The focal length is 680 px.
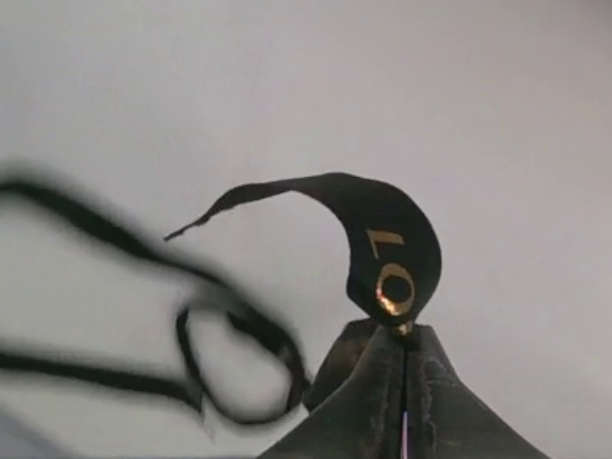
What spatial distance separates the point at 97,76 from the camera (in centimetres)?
40.8

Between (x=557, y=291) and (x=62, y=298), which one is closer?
(x=557, y=291)

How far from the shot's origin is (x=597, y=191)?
0.352 meters

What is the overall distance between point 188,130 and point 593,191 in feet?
0.757

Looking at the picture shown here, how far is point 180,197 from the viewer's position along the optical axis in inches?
16.48

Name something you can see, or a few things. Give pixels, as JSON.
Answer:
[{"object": "black ribbon", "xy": [380, 234]}]

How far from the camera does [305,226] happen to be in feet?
1.325

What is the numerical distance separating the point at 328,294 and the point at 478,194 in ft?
0.360

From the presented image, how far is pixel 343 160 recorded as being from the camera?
0.385m

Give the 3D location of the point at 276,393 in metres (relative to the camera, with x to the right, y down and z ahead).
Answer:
(-0.017, 0.107, 0.447)

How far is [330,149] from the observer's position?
38.5 centimetres

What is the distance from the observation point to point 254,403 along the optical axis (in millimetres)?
453

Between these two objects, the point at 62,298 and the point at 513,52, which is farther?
the point at 62,298

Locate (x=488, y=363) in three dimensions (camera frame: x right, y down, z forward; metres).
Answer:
(0.112, 0.082, 0.402)

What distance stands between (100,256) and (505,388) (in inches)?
10.45

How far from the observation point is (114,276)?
1.469ft

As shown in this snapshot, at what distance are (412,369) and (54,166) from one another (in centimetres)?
36.6

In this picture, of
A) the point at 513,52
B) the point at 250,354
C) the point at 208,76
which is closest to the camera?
the point at 513,52
